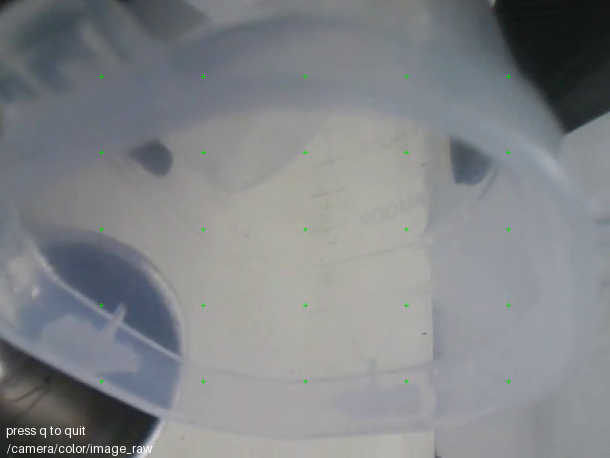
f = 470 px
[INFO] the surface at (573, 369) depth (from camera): 0.41 metres
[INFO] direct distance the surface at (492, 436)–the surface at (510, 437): 0.02 metres
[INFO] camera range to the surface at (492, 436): 0.49 metres
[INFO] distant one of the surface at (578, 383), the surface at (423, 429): The surface at (423, 429)
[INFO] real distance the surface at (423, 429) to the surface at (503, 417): 0.09 metres
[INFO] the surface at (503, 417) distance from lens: 0.47 metres
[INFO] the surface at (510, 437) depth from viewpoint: 0.48 metres
